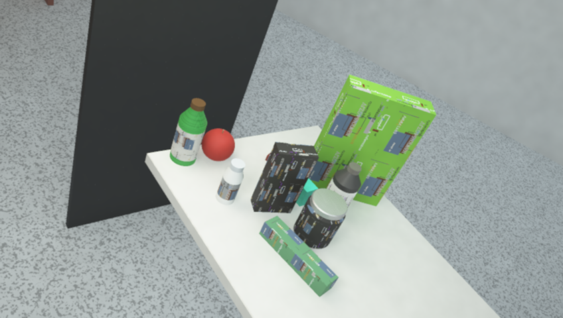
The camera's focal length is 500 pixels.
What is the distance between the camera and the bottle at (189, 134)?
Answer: About 106.6 centimeters.
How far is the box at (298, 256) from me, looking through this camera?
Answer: About 98.2 centimeters.
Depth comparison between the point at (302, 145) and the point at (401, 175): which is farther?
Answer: The point at (401, 175).
